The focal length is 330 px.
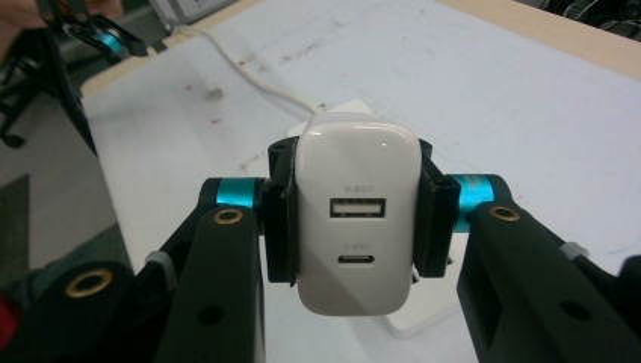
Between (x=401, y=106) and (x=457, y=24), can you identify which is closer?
(x=401, y=106)

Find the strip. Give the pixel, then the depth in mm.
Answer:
[419,316], 212 mm

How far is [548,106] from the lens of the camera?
12.64 inches

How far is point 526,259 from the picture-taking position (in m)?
0.062

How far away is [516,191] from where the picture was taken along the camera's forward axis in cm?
27.9

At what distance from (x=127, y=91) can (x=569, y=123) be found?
558 mm

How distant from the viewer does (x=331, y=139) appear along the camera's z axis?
3.48 inches

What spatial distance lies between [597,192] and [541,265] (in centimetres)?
27.3

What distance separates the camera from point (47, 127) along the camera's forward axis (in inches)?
57.29

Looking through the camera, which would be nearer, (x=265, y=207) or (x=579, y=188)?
(x=265, y=207)

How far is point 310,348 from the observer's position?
239 millimetres

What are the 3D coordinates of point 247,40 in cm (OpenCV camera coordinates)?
(-11.0, -21.8, 50.0)

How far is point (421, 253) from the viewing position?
9.3cm

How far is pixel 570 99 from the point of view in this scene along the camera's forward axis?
1.049ft

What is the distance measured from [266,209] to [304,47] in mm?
426

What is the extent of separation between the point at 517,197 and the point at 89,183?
4.507 ft

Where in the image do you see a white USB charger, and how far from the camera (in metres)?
(356, 217), 0.094 metres

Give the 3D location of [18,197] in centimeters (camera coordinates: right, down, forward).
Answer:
(-113.8, 5.7, 123.3)
